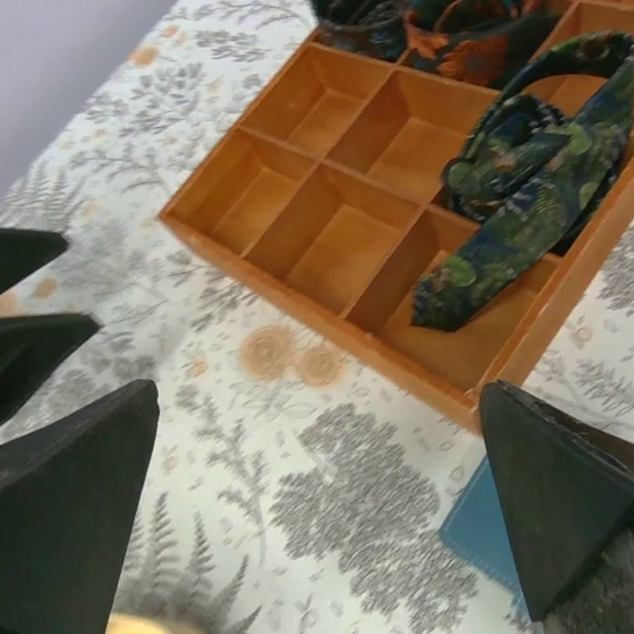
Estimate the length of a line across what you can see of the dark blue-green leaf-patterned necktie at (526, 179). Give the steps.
Physical size ≈ 18.0 cm
Endpoints: (417, 325), (632, 38)
Apparent size = √((632 - 417)² + (325 - 38)²) = 359 px
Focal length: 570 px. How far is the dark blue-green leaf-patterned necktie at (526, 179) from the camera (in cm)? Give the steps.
Depth = focal length × physical size / apparent size = 570 × 18.0 / 359 = 28.6 cm
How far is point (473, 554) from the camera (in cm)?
25.8
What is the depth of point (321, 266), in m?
0.387
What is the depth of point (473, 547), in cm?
25.9
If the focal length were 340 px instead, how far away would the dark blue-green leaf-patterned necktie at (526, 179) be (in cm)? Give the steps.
Depth = focal length × physical size / apparent size = 340 × 18.0 / 359 = 17.0 cm
